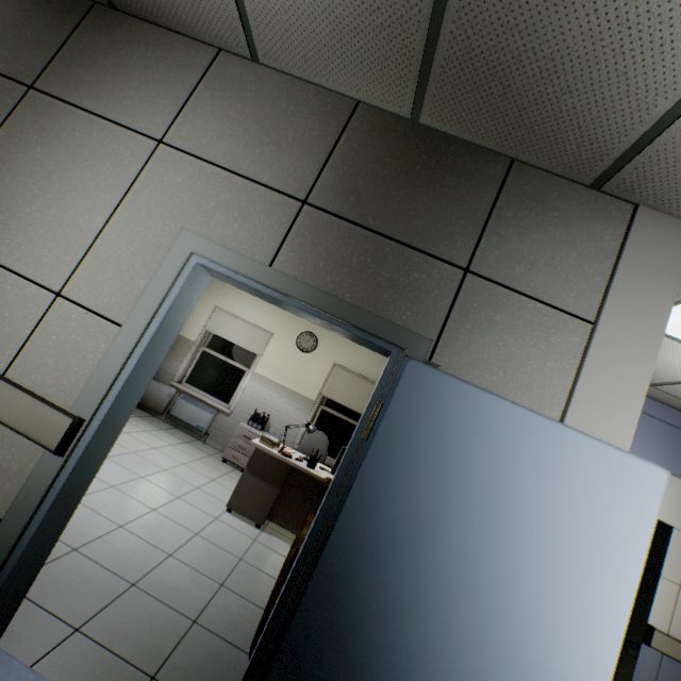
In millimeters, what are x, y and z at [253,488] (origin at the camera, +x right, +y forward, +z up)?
(-1058, 4152, -1810)

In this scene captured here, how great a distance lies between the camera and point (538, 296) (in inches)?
66.1

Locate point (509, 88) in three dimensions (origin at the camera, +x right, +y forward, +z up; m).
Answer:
(0.75, 1.51, 1.11)

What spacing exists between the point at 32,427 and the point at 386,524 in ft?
5.43

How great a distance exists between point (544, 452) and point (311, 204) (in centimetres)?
160

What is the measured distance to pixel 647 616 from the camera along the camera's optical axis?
333 cm

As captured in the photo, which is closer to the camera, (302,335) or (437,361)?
(437,361)

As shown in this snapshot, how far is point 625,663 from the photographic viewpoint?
326cm

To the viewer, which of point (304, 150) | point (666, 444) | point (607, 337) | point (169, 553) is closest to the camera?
point (607, 337)

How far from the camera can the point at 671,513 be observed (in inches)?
139

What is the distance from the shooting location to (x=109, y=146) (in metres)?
1.93

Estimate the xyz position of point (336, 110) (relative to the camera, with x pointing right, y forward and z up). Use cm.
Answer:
(-2, 194, 131)

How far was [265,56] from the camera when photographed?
1929mm

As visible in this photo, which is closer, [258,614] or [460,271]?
[460,271]

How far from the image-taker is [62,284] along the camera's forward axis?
1766 millimetres

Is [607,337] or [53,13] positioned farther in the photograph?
[53,13]

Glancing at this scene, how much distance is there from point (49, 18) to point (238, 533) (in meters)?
4.50

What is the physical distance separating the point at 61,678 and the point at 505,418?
240 cm

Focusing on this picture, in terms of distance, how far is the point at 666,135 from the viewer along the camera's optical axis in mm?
1400

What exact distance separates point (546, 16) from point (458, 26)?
32 centimetres

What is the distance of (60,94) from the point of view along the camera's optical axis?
6.61ft

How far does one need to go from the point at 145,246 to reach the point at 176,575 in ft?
8.20

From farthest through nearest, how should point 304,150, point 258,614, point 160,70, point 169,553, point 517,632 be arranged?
point 169,553 > point 258,614 > point 160,70 > point 304,150 > point 517,632
